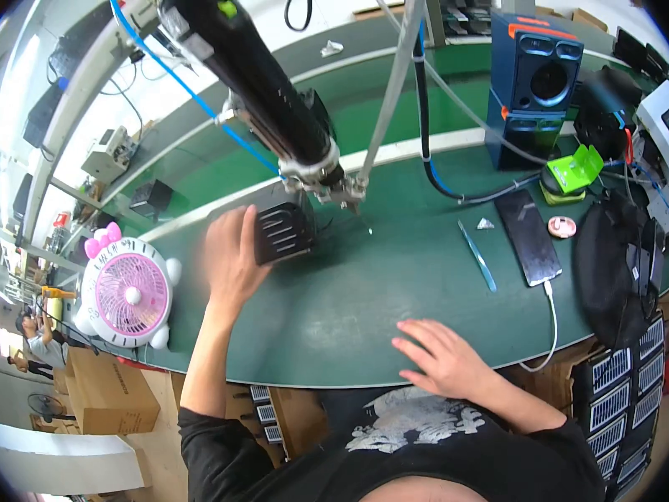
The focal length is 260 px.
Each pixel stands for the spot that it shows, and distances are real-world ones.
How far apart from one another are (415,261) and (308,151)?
270mm

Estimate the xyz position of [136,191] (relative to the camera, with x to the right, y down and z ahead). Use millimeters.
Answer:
(-711, -215, 710)

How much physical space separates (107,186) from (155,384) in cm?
159.0

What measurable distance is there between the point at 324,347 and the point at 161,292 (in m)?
0.435

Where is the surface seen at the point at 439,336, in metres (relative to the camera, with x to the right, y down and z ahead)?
(0.133, 0.107, 0.295)

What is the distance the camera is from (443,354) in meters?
0.278

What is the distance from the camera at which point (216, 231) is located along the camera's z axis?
0.323m

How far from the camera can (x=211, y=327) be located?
0.332 m

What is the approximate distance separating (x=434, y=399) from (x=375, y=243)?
1.028 feet

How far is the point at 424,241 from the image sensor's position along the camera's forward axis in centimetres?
40.1

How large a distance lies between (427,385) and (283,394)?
0.399 m

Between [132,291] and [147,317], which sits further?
[147,317]

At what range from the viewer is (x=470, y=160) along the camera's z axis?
1.365 feet

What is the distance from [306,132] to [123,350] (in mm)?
826

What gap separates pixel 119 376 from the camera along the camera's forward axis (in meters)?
1.235

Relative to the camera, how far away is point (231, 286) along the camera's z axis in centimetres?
33.2

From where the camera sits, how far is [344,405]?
471mm

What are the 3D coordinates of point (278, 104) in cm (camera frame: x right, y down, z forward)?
(-3.6, -9.6, 14.6)

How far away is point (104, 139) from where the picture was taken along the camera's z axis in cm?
88.9
